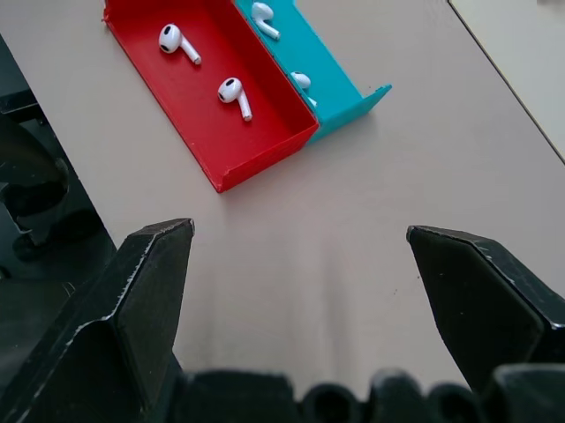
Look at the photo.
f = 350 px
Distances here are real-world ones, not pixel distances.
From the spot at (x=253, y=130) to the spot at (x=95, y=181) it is 105 millimeters.
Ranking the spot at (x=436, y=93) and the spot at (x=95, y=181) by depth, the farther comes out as the spot at (x=436, y=93).
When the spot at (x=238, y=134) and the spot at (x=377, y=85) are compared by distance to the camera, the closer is the spot at (x=238, y=134).
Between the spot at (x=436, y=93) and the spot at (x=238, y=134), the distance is 188 millimeters.
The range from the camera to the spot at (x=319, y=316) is 216 millimeters.
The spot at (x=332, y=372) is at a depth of 207 millimeters.
